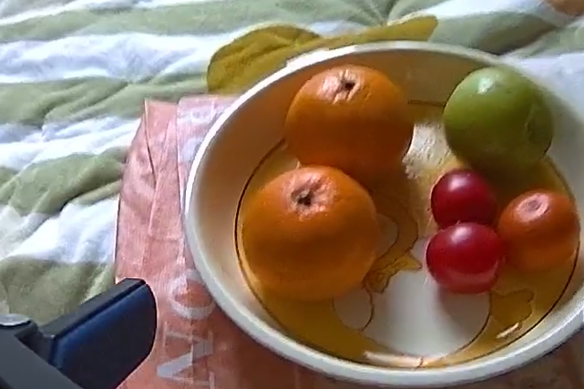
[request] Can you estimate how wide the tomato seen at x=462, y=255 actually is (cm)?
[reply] 3.3 cm
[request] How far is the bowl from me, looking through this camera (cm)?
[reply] 27.5 cm
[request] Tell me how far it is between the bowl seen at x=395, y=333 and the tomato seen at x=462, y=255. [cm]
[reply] 4.3 cm
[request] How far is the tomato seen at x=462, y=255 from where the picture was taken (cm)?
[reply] 27.6 cm
